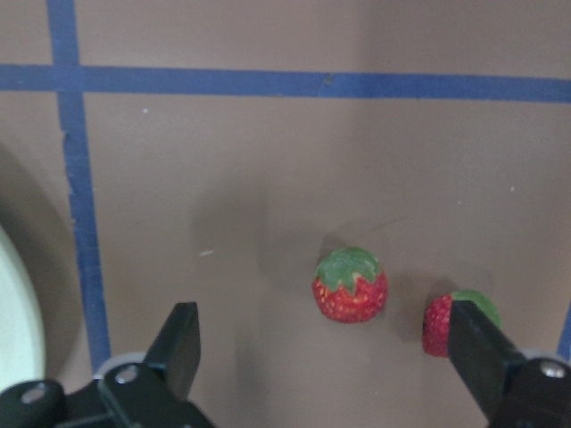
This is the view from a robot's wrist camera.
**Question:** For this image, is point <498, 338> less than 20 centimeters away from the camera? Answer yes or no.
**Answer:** Yes.

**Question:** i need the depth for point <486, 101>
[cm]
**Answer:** That's 17.6 centimeters.

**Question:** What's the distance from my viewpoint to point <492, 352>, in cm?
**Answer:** About 11.0 centimeters from the camera.

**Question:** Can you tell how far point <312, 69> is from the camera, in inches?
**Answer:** 6.5 inches from the camera.

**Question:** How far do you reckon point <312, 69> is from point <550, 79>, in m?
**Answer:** It comes to 0.101 meters.

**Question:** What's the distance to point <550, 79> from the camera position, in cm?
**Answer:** Estimated at 17.5 centimeters.

